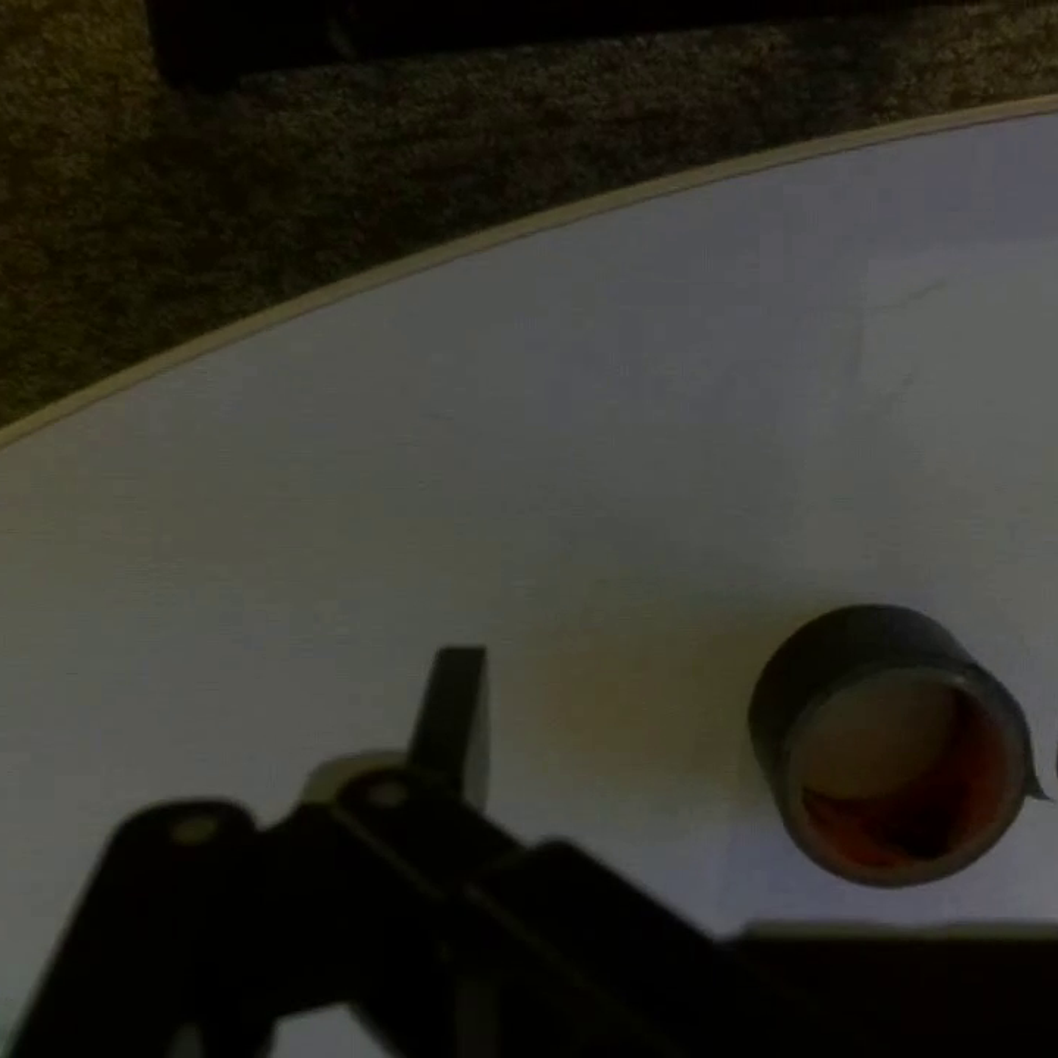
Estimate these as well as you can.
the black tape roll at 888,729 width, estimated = 0.053 metres.
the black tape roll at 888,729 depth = 0.221 metres.
